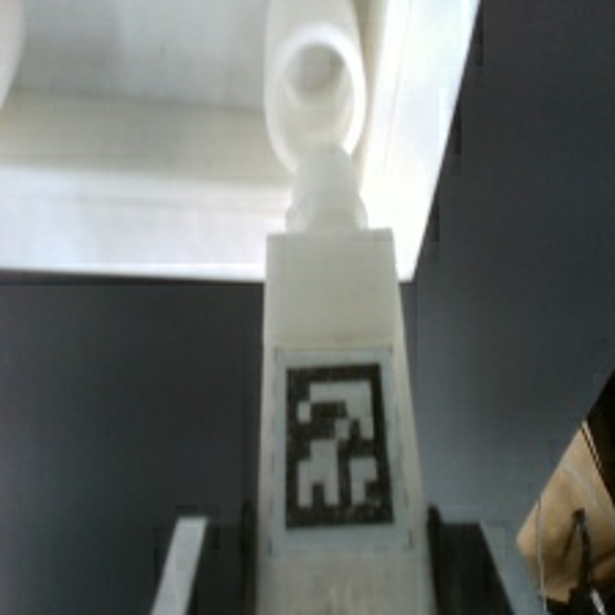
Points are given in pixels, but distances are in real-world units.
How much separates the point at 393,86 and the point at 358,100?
1.2 cm

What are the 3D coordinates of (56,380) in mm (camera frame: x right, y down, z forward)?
(-136, 23, 231)

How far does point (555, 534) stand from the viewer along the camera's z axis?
2.116 metres

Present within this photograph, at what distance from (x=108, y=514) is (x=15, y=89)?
0.188 meters

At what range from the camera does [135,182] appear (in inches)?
5.86

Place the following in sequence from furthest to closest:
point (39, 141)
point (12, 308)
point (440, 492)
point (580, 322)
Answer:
point (440, 492)
point (580, 322)
point (12, 308)
point (39, 141)

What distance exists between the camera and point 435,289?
8.84 inches

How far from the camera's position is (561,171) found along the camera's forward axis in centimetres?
19.7

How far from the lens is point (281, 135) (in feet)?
0.471

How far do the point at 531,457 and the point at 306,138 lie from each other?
240 mm

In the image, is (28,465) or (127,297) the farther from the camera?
(28,465)

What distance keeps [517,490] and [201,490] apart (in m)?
0.231

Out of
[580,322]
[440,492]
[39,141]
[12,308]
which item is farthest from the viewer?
[440,492]

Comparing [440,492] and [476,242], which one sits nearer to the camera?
[476,242]

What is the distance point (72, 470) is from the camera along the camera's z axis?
26.8 centimetres

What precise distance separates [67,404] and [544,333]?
268mm

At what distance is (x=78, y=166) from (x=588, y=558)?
2.734 m

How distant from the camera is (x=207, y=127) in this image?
16.1cm

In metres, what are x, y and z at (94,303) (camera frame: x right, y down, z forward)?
(-0.104, 0.000, 0.209)

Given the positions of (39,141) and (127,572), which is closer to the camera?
(39,141)

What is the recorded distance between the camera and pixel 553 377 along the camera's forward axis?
266 millimetres

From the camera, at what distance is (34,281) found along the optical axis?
0.656 ft

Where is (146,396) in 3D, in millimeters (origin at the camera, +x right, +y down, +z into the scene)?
(-92, 30, 243)
